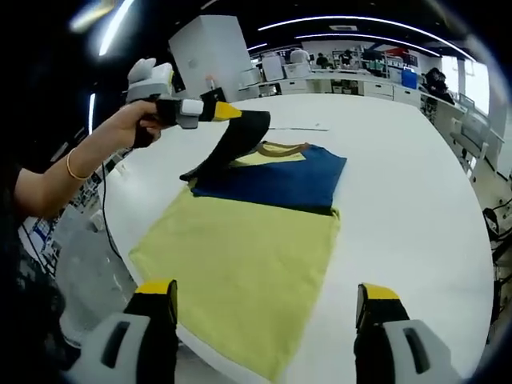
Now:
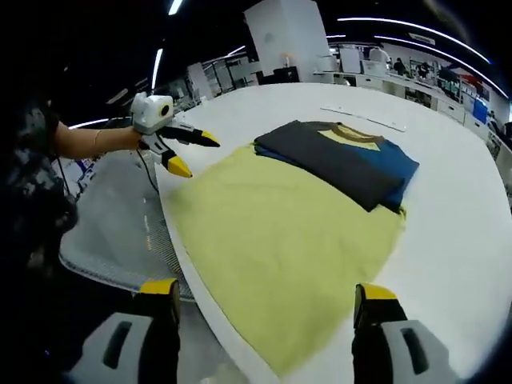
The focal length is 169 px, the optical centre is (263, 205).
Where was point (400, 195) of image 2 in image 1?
[330, 197]
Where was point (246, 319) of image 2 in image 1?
[227, 344]
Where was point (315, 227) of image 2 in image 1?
[258, 252]
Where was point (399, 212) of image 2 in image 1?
[332, 213]
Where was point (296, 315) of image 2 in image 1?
[265, 329]
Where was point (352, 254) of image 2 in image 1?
[296, 265]
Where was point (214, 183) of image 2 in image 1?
[164, 234]
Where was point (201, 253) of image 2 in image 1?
hidden
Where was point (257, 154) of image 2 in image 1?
[194, 195]
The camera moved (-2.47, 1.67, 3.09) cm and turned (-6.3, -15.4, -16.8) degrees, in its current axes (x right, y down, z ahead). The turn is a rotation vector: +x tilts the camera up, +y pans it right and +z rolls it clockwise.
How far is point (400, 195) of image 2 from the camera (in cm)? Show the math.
Match in image 1: (330, 197)
Lens distortion: too large to triangulate
Depth by eye ≈ 18.2 cm
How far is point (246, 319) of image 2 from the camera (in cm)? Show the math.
Match in image 1: (227, 344)
Lens distortion: too large to triangulate
Depth by eye ≈ 14.2 cm
